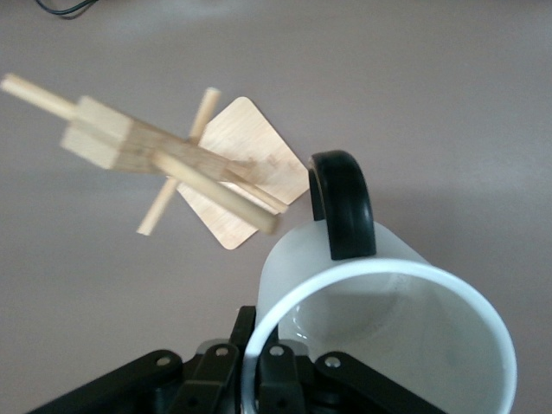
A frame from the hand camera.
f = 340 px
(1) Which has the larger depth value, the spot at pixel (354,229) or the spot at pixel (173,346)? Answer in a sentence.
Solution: When the spot at pixel (354,229) and the spot at pixel (173,346) are compared by camera distance, the farther is the spot at pixel (173,346).
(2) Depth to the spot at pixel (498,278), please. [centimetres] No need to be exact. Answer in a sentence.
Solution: Seen from the camera, the spot at pixel (498,278) lies at a depth of 46 cm.
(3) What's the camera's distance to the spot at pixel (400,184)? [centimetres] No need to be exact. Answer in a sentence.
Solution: The spot at pixel (400,184) is at a depth of 47 cm.
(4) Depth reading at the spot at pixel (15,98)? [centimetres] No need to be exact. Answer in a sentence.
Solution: The z-distance from the camera to the spot at pixel (15,98) is 50 cm.
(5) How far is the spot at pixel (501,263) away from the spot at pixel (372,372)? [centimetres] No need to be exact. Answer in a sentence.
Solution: distance from the spot at pixel (501,263) to the spot at pixel (372,372) is roughly 46 cm
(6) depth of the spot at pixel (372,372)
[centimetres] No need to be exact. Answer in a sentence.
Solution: The spot at pixel (372,372) lies at roughly 10 cm from the camera.
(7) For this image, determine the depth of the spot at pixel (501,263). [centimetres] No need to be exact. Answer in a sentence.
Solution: The camera sees the spot at pixel (501,263) at a depth of 46 cm.
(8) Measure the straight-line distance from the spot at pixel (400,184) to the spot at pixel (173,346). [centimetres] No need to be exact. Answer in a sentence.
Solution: Taking depth into account, the spot at pixel (400,184) and the spot at pixel (173,346) are 41 cm apart.
